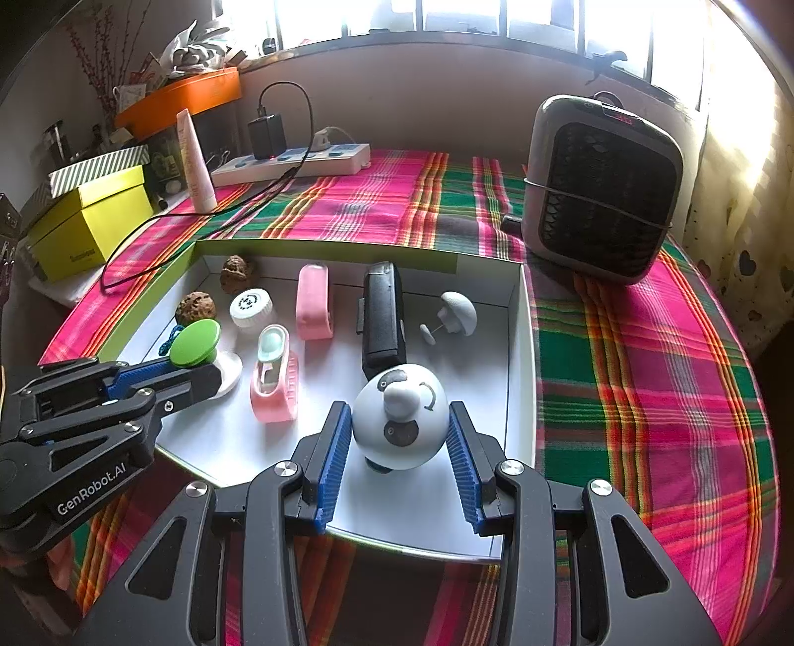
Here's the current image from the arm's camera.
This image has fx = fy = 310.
- To shift a zoomed-in viewing window from the grey fan heater seen at <602, 180> over to the white round toy seen at <401, 411>, would the window move left or right?
= left
- In top-left-origin pixel coordinates, is the y of the small white mushroom seen at <459, 315> minus the y of the grey fan heater seen at <602, 180> negative or positive?
= positive
- Which side of the frame, right or left, would you cut away to lose the small white mushroom seen at <459, 315> while keeping the grey fan heater seen at <602, 180>?
= left
